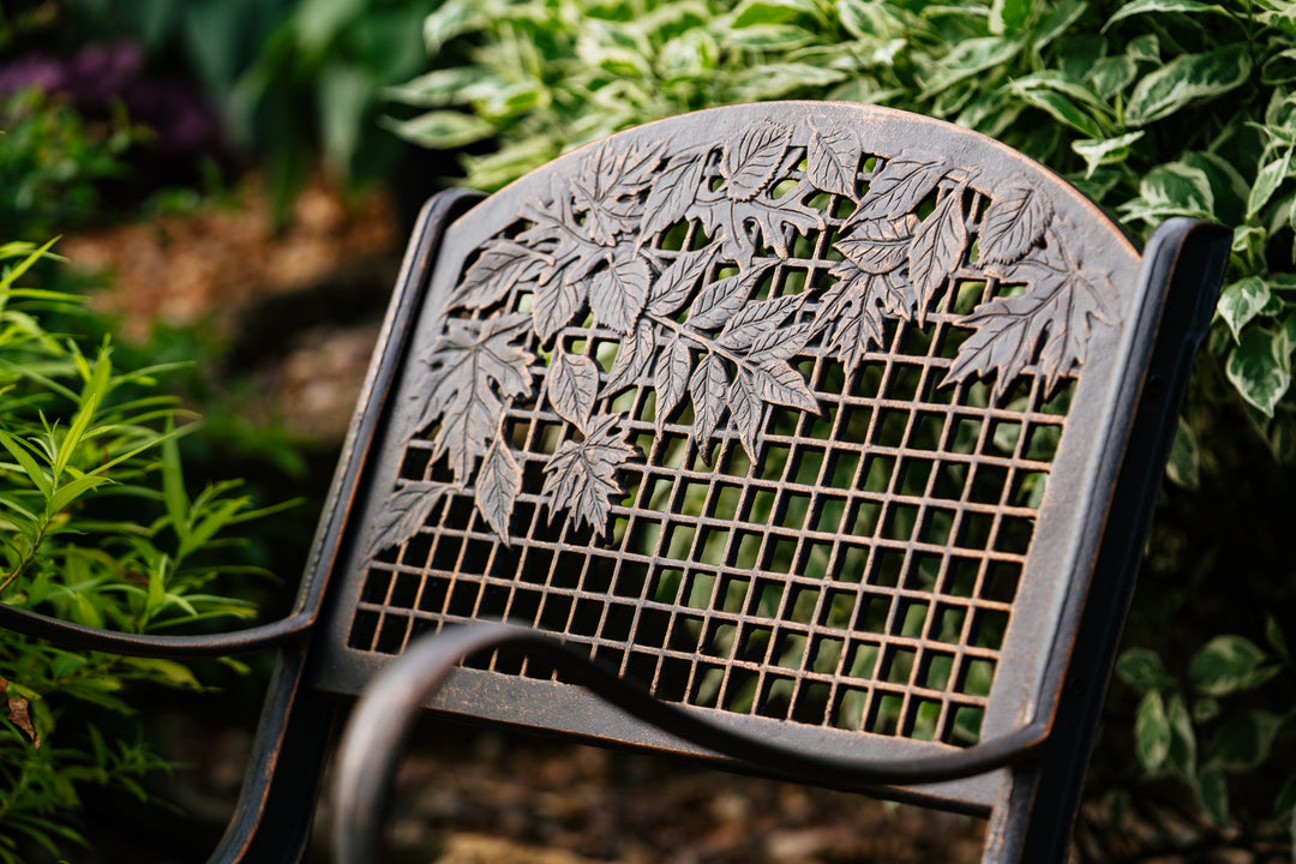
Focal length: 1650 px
Operator: Pixel (402, 501) or the maple leaf design at (1035, 323), which one's closer?
Robot: I'd say the maple leaf design at (1035, 323).
Operator: What's the camera depth reading for the narrow green leaf at (84, 411)? No need to be exact.
Robot: Around 97 centimetres.
Operator: Need depth of pixel (611, 497) from the camera. No need to be exact.
Robot: About 101 centimetres.
Operator: Pixel (480, 436) is how far from the camera? No need to be exact.
Robot: The depth is 105 centimetres.
Operator: please estimate depth for pixel (894, 34)
No need to be exact.
Robot: Roughly 113 centimetres.
